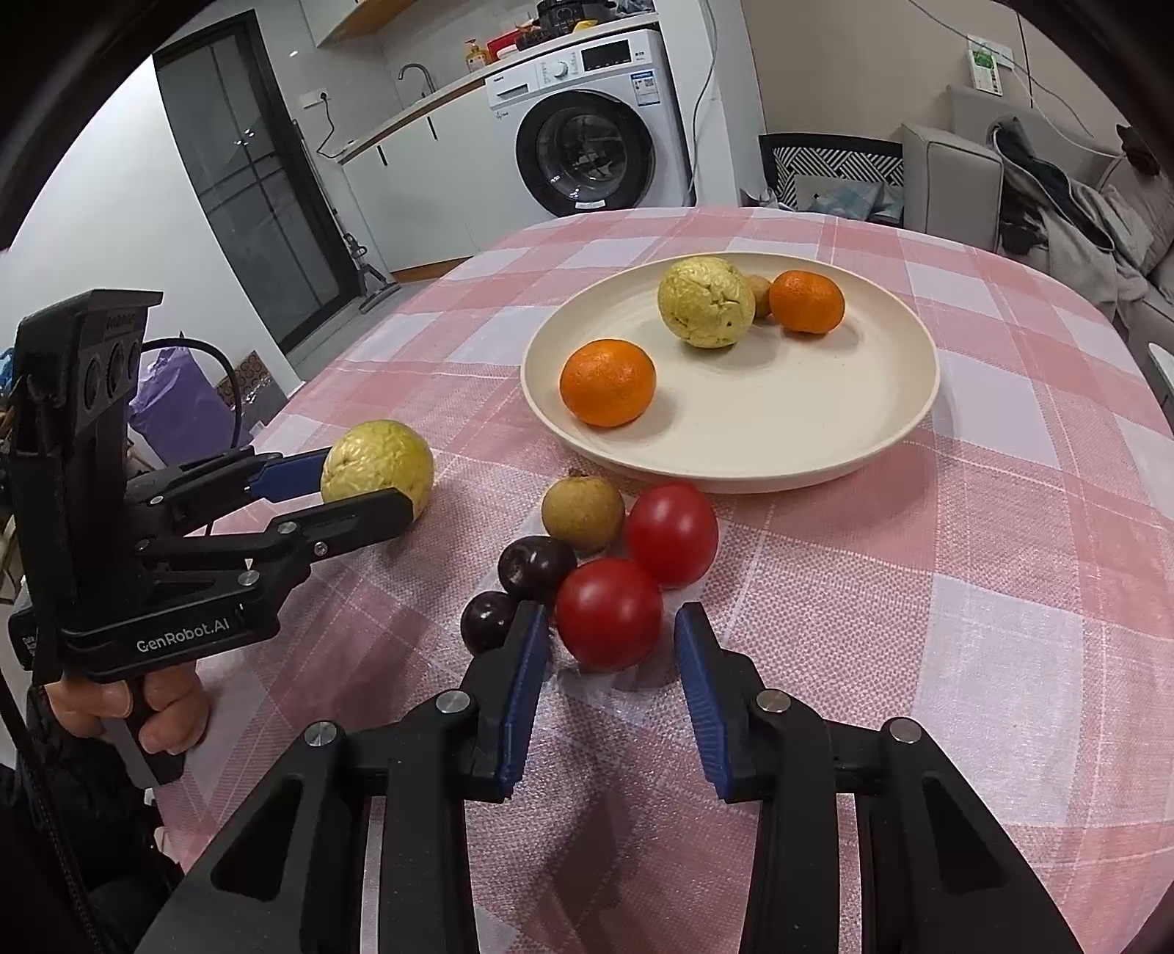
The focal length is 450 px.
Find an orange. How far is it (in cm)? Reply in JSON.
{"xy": [609, 379], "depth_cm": 17.4}
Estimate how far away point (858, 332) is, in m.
0.201
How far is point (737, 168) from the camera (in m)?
0.996
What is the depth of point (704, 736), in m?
0.081
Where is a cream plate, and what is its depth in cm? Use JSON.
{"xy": [772, 412], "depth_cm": 18.0}
